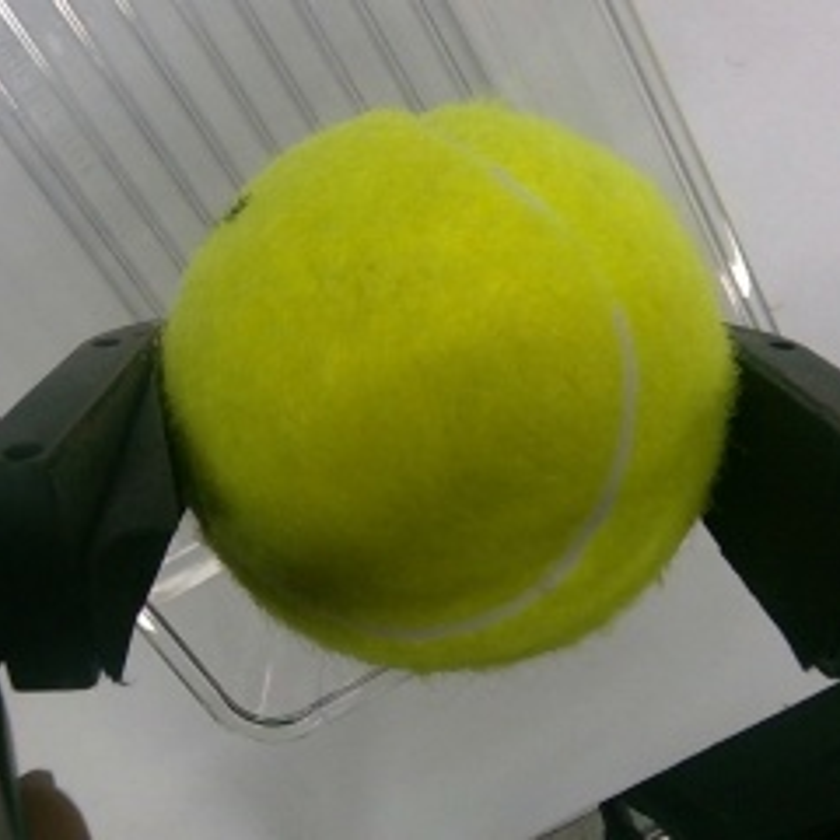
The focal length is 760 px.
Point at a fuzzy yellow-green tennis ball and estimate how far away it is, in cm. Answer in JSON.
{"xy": [446, 341], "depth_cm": 5.9}
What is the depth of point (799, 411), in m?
0.081
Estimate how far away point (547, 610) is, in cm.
7.0
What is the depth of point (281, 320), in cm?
6.3
